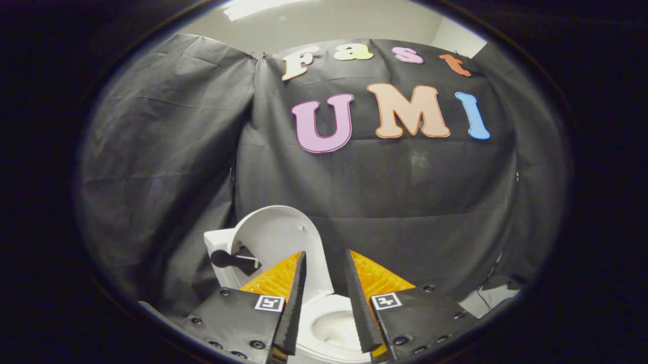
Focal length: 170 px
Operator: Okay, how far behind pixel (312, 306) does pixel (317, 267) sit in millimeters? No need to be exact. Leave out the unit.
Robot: 114
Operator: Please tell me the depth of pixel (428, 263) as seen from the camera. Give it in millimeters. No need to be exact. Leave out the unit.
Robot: 551
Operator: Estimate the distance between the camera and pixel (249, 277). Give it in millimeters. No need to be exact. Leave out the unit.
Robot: 290
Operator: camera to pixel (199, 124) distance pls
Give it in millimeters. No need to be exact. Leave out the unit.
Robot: 525
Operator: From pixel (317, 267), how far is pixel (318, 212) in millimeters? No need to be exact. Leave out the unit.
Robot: 261
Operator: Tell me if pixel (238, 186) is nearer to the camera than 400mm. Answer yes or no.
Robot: No
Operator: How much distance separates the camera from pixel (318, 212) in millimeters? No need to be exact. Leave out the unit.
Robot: 684
